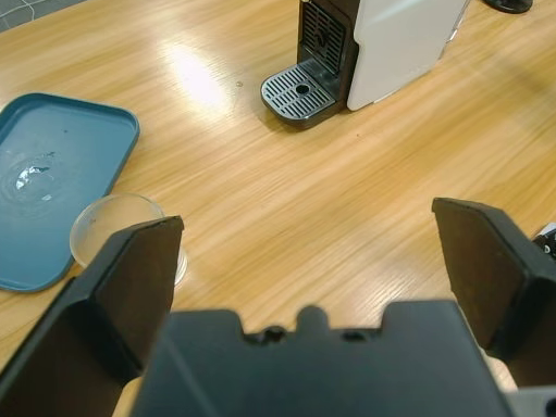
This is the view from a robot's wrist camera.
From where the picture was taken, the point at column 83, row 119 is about 43.5 centimetres away.
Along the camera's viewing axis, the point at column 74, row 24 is 52.6 centimetres out.
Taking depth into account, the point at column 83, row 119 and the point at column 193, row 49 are 18.5 centimetres apart.
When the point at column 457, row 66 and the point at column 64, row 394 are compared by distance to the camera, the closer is the point at column 64, row 394.
